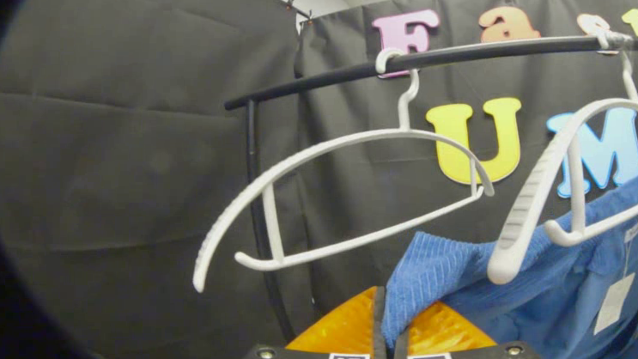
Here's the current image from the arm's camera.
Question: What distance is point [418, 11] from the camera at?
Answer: approx. 36.6 inches

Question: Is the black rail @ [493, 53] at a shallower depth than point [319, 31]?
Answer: yes

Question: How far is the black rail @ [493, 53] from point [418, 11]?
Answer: approx. 41.2 inches

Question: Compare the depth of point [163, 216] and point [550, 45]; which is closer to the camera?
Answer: point [550, 45]

